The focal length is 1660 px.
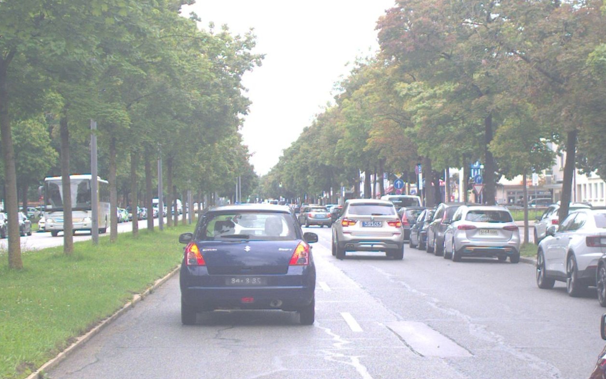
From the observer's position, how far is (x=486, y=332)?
19682 millimetres

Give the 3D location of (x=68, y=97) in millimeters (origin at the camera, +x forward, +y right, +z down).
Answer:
(33930, -4799, -1879)

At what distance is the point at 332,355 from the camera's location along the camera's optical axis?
1639 centimetres

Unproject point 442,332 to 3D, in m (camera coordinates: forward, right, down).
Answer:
(19.67, 1.65, 1.68)

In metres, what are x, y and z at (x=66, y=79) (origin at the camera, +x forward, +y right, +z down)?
(31.16, -4.45, -2.05)

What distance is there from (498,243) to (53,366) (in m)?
30.7

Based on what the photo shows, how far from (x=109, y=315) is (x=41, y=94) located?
10.5m

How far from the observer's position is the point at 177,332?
768 inches

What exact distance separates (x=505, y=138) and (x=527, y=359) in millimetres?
42654

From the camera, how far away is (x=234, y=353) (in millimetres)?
16802

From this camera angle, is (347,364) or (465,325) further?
(465,325)

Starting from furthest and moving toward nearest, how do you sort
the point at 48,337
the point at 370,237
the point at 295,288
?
the point at 370,237 → the point at 295,288 → the point at 48,337

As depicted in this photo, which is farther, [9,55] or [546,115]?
[546,115]

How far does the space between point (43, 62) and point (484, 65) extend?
2907cm

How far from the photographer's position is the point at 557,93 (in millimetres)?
45747

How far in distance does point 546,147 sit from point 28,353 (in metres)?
39.3

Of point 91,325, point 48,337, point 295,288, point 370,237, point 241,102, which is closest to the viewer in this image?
point 48,337

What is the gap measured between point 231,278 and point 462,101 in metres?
39.1

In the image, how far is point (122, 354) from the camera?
16680 millimetres

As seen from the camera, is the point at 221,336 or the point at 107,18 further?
the point at 107,18

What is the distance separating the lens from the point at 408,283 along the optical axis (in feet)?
101

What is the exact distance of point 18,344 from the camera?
14.7 m

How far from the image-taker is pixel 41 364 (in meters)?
14.2
